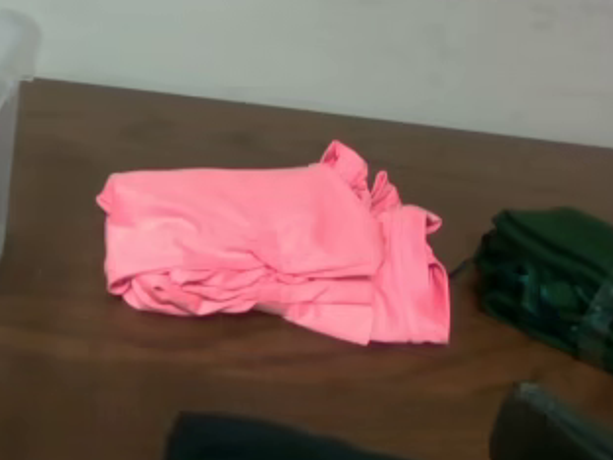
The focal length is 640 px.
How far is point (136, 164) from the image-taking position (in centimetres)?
47.5

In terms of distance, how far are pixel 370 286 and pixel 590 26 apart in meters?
0.419

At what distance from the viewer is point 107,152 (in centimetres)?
47.9

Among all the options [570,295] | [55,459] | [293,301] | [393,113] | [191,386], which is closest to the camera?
[55,459]

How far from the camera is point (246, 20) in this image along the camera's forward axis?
573 mm

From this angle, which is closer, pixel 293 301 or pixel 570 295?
pixel 293 301

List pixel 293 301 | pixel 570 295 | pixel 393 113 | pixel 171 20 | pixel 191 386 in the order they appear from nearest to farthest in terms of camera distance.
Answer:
pixel 191 386
pixel 293 301
pixel 570 295
pixel 171 20
pixel 393 113

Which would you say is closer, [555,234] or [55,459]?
[55,459]

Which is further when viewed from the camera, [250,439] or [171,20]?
[171,20]

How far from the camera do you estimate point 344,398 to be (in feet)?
1.106

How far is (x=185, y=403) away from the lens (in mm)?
305

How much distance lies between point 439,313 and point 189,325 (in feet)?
0.459

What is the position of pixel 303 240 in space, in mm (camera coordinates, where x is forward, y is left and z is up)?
(367, 3, -6)

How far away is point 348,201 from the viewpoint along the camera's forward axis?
0.398 meters

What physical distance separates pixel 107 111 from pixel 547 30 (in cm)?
41.5

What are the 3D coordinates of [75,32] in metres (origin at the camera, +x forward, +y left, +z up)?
(0.545, 0.208, 0.180)

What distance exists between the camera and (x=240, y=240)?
0.359 m

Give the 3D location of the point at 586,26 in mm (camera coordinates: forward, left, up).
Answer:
(644, -255, 191)

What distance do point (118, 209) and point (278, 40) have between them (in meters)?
0.285

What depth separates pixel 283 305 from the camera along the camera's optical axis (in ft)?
1.186

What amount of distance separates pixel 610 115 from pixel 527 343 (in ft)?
1.259

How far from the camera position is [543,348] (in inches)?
16.21

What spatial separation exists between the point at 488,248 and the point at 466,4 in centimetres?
27.0
